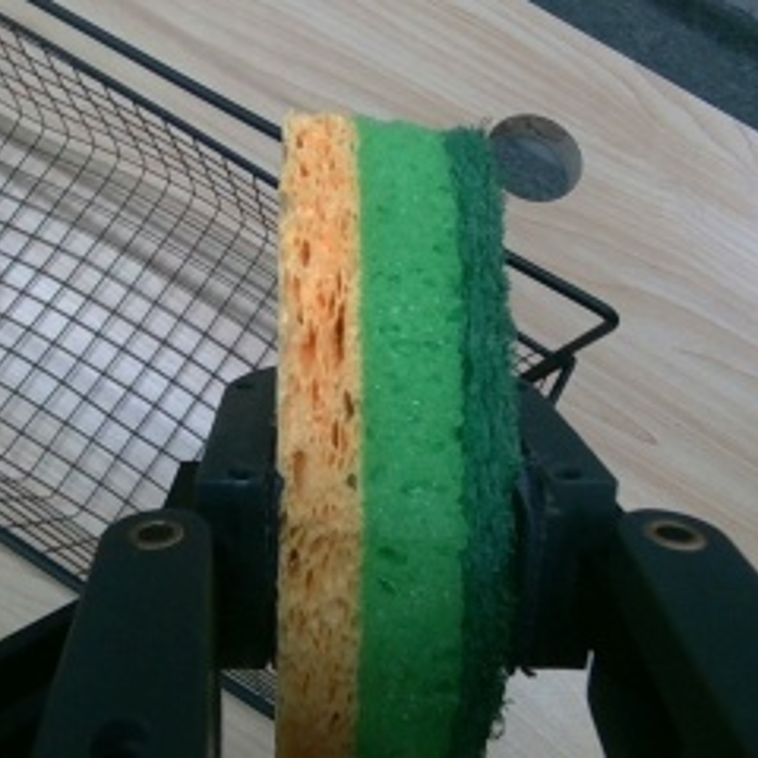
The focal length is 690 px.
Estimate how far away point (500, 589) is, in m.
0.074
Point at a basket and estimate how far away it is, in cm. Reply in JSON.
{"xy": [42, 418], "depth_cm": 28.4}
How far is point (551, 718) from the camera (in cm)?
26.9
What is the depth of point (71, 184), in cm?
31.3
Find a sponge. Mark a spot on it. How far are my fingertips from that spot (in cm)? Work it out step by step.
Where the fingertips would meet: pixel (372, 418), depth ≈ 11.2 cm
Sponge: pixel (396, 386), depth ≈ 7.5 cm
Ahead = object depth - fingertip depth = 7.5 - 11.2 = -3.7 cm
Right of the fingertips ≈ 0.0 cm
Down from the fingertips ≈ -0.6 cm
Total distance = √(ahead² + right² + down²) = √((-3.7)² + 0.0² + (-0.6)²) = 3.7 cm
